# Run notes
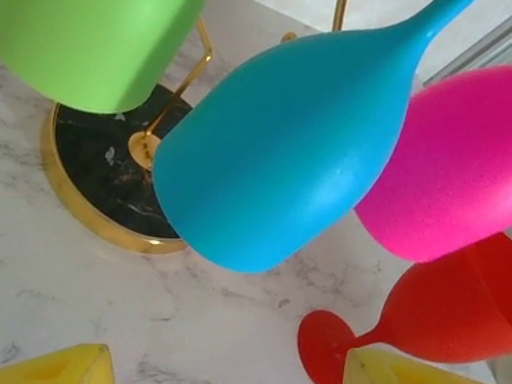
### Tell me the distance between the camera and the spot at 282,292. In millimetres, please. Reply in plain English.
It's about 461 mm away.

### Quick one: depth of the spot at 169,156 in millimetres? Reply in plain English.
234 mm.

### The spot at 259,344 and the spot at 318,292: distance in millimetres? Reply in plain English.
About 93 mm apart.

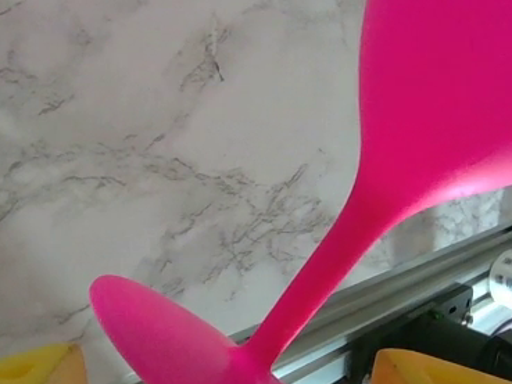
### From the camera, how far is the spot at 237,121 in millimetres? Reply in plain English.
Maybe 291 mm.

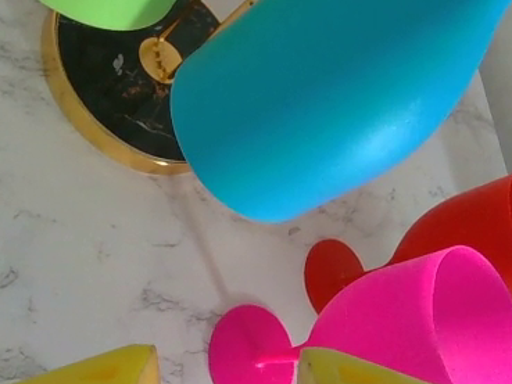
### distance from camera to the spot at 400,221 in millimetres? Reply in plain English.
Approximately 540 mm.

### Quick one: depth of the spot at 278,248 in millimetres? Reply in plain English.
Estimated at 422 mm.

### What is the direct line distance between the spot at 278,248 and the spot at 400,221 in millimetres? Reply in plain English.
It comes to 172 mm.

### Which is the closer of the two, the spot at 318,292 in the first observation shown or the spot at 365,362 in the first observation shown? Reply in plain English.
Closer: the spot at 365,362 in the first observation shown

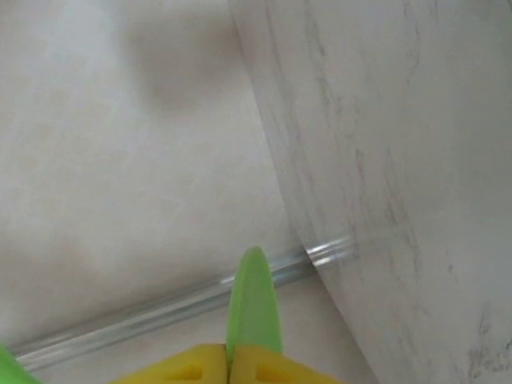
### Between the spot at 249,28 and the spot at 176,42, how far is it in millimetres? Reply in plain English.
It's about 126 mm.

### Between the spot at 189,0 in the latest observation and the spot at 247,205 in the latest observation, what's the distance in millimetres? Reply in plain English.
I'd say 289 mm.

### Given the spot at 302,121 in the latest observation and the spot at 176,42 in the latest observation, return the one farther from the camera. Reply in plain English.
It's the spot at 176,42 in the latest observation.

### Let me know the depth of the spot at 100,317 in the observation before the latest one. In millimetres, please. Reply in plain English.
312 mm or so.

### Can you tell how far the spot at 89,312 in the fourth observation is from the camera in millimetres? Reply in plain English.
Looks like 794 mm.

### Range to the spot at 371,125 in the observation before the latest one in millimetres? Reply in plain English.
Around 172 mm.

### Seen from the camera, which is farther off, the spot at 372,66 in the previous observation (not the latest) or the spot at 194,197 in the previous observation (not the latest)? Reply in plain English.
The spot at 194,197 in the previous observation (not the latest) lies farther out.

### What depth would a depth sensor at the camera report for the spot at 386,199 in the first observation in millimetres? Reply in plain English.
The depth is 281 mm.

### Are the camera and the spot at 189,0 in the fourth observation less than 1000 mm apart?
yes

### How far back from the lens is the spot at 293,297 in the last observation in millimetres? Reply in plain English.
Its depth is about 784 mm.

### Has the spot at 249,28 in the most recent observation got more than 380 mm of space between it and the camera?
yes

